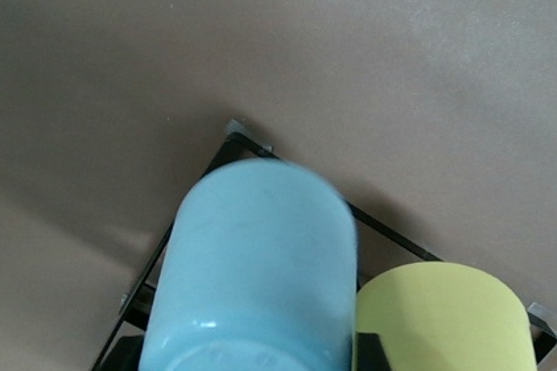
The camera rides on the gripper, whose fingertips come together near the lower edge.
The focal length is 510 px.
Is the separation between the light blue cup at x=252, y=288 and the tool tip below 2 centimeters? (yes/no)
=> No
